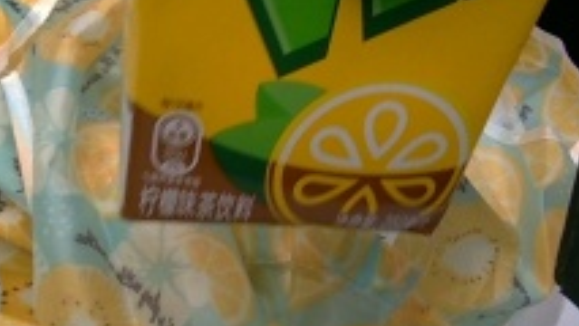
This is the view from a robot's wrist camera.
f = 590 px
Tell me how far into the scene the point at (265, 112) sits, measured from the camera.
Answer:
About 99 mm from the camera.
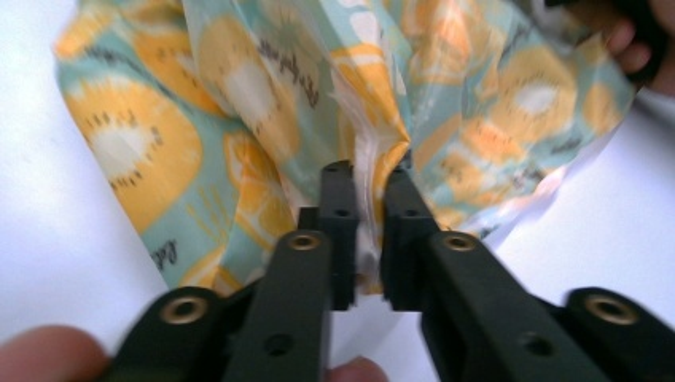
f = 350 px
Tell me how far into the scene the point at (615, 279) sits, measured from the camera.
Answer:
About 150 mm from the camera.
